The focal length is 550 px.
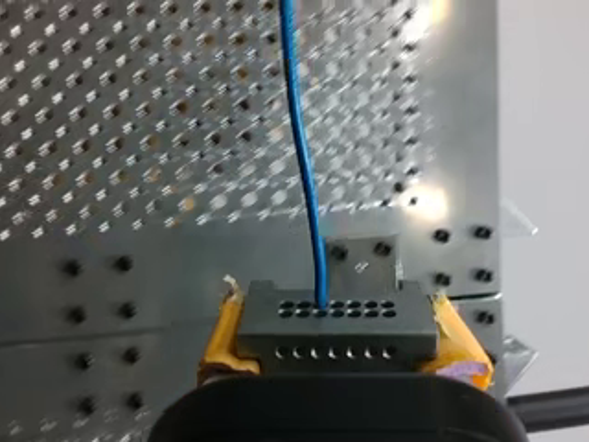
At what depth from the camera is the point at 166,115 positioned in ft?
1.173

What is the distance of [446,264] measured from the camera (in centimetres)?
37.8

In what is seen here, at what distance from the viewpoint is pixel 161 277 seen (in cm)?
36.5

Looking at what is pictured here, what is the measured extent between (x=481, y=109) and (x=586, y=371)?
0.757ft

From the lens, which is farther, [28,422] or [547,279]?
[547,279]

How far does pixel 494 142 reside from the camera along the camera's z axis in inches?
14.71

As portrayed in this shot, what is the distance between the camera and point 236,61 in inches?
14.08

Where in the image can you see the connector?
(337,323)

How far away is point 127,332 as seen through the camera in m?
0.366

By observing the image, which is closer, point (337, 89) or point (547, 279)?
point (337, 89)

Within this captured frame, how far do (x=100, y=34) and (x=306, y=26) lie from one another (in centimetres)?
12.7

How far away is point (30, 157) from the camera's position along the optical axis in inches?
13.95

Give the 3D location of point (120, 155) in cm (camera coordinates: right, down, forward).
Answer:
(-10.9, -4.1, 35.8)

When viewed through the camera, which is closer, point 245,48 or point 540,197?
point 245,48

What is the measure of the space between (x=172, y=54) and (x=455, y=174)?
20.0 cm

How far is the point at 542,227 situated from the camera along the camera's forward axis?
0.407 m

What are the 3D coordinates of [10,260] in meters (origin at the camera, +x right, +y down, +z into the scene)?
(-0.177, 0.025, 0.358)
